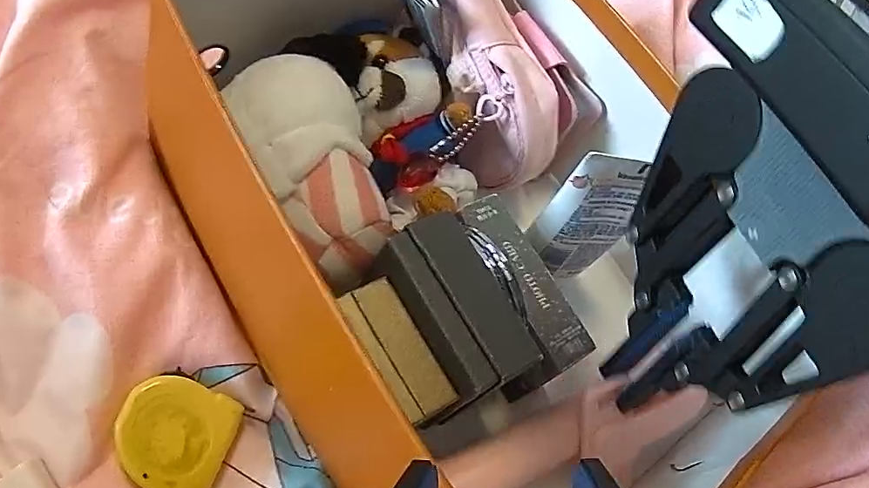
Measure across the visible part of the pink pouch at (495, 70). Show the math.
Real span ≈ 4.3 cm
Edge pixels: (449, 80), (539, 61)
Span in the image = √((539 - 449)² + (80 - 61)²) = 92 px
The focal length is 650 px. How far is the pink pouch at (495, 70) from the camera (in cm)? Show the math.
Depth = focal length · real span / span in the image = 650 · 4.3 / 92 = 30.4 cm
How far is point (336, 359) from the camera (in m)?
0.183
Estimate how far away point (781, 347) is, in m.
0.195
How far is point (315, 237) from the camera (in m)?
0.232
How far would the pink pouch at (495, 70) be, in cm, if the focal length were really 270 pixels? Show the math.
Depth = focal length · real span / span in the image = 270 · 4.3 / 92 = 12.6 cm
